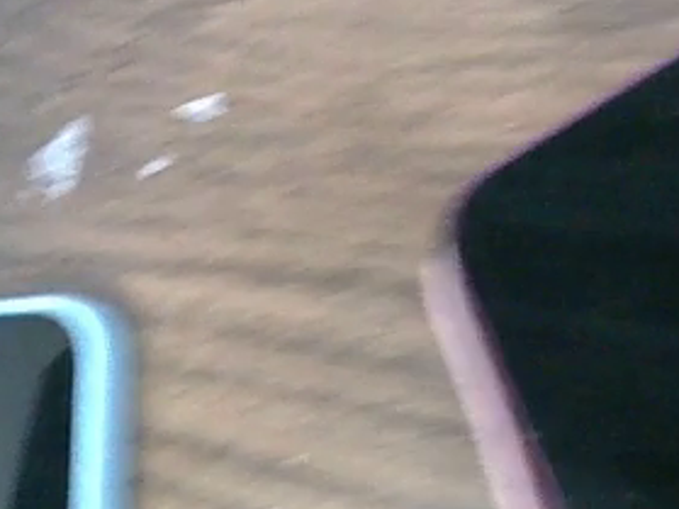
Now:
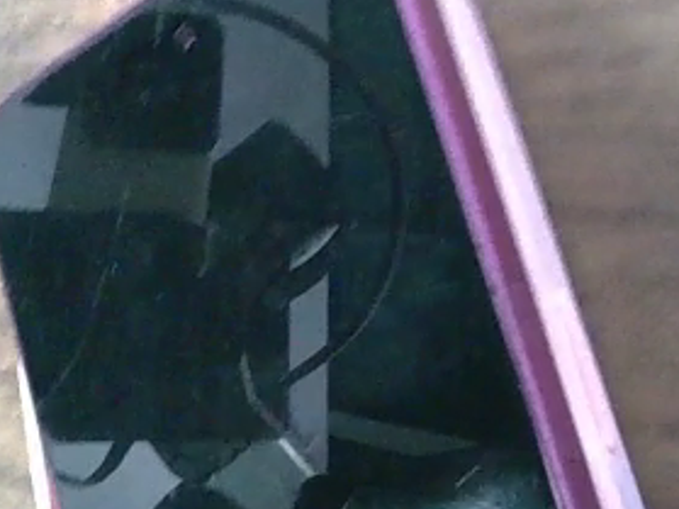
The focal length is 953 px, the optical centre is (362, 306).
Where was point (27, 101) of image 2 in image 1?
[492, 181]
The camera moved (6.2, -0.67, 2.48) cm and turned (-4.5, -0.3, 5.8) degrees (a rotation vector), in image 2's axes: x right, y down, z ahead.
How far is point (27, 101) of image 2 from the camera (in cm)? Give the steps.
Match in image 1: (492, 181)
Lens distortion: small
With the camera's turn undone = (492, 181) rotated by (4.5, 0.3, -5.8) degrees = (482, 91)
Parallax in x = 482 − 27 = 455 px
Pixels from centre = 482 − 362 = 120 px
Depth = (focal length × move right − pixels from centre × move ahead) ÷ parallax = (953 × 6.2 − 120 × 2.48) ÷ 455 = (5908.6 − 297.6) ÷ 455 = 5611 ÷ 455 = 12.3 cm
